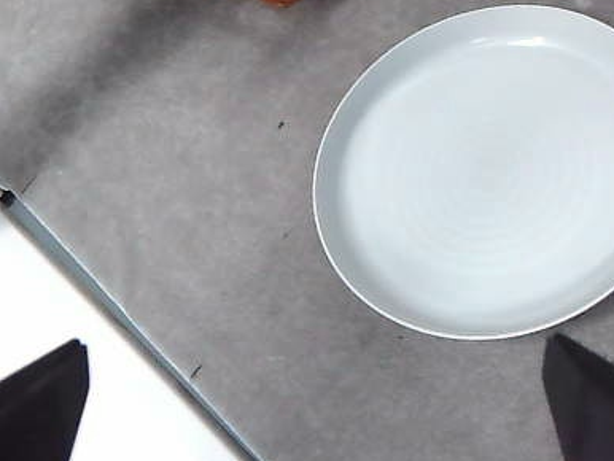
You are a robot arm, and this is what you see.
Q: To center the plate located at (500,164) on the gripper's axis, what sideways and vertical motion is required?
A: Right 0.095 m, down 0.051 m.
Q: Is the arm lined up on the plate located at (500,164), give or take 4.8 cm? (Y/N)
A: N.
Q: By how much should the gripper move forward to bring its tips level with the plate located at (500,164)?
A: 0.246 m.
